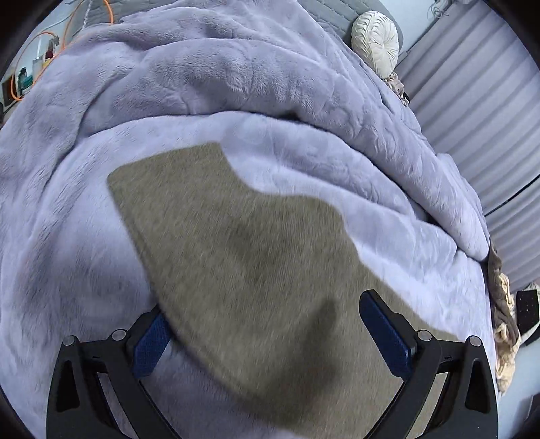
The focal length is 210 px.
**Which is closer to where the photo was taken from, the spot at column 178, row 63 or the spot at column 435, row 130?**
the spot at column 178, row 63

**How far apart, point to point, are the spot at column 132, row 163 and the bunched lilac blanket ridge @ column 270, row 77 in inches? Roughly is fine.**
4 inches

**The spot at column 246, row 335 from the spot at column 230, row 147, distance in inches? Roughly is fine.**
4 inches

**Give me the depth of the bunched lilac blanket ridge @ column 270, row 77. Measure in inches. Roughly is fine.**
5 inches

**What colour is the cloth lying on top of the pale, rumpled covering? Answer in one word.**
Olive

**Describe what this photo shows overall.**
A close-up looks down at a rumpled, pale lilac-grey covering with a piece of olive-brown cloth lying across it. Two dark gripper fingers reach in from the bottom left and bottom right. Some other items, including an orange cable and a ribbed pale surface, are partly visible near the top edges.

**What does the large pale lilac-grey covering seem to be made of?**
It seems to be made of a soft, plush fabric.

